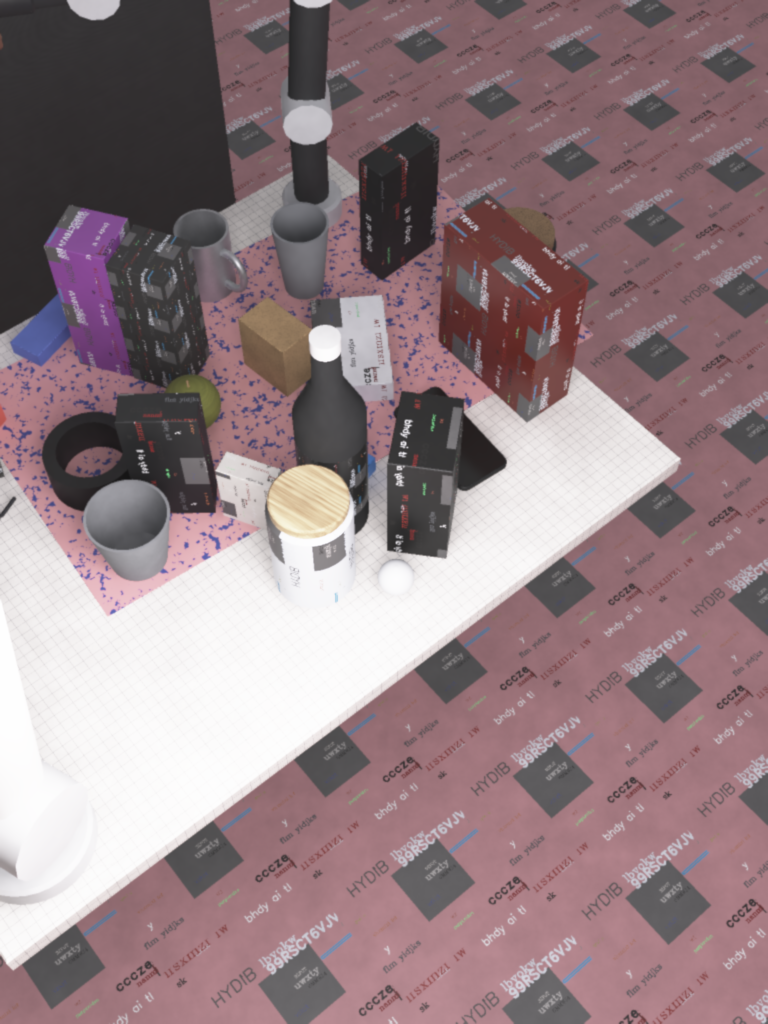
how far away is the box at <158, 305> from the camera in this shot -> I'd say 4.7 ft.
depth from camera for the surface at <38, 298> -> Estimated at 6.6 ft.
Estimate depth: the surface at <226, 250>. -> Looks like 5.2 ft.
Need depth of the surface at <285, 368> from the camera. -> I'd say 5.0 ft.
